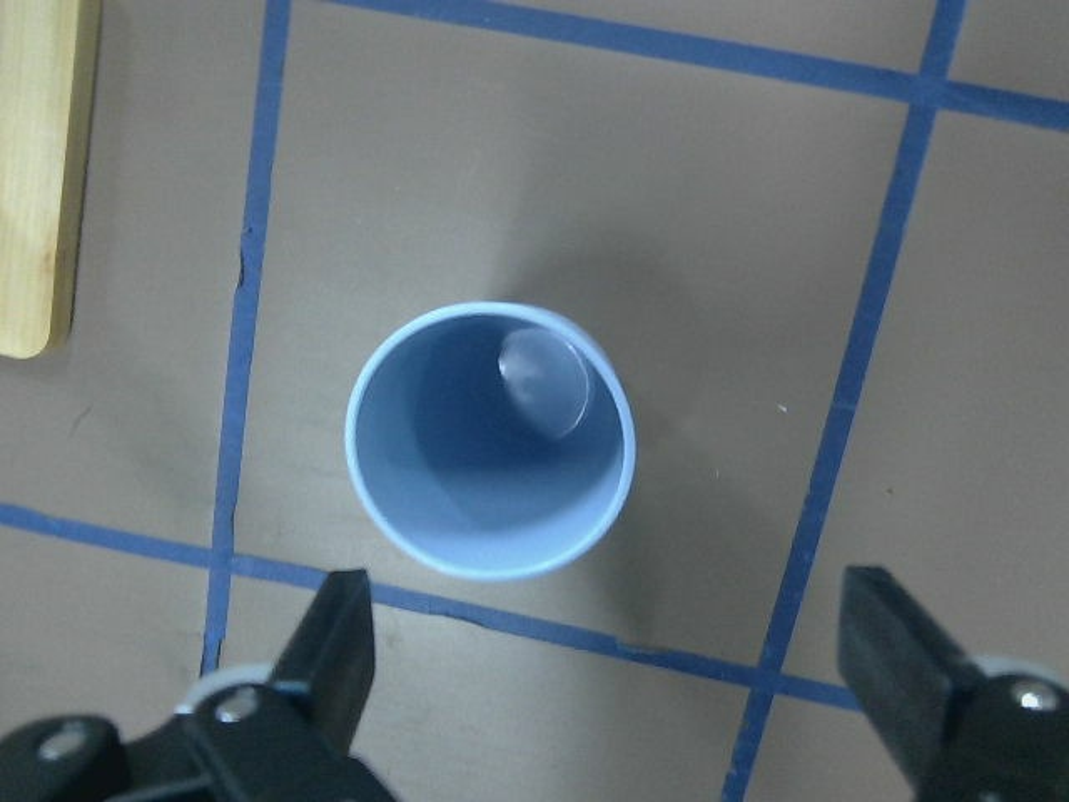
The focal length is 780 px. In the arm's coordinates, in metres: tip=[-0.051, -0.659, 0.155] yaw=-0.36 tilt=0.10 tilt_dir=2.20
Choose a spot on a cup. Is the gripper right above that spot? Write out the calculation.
Cup: pixel (491, 426)
Where the gripper would land: (611, 513)
Gap right in the picture ≈ -0.049 m
Gap up in the picture ≈ 0.005 m
Picture right, in the arm's axes = (cos(yaw), sin(yaw)) = (cos(-0.36), sin(-0.36)) = (0.936, -0.352)
Picture up, in the arm's axes = (-sin(yaw), cos(yaw)) = (0.352, 0.936)
Move = gap right * picture right + gap up * picture up = -0.049 * (0.936, -0.352) + 0.005 * (0.352, 0.936) = (-0.044, 0.022) m
Target = tip + move = (-0.051, -0.659) + (-0.044, 0.022) = (-0.095, -0.637) m
Length of the move = sqrt((-0.044)^2 + 0.022^2) = 0.049 m
Lined up (within 0.02 m)? 0.049 >= 0.02, so no
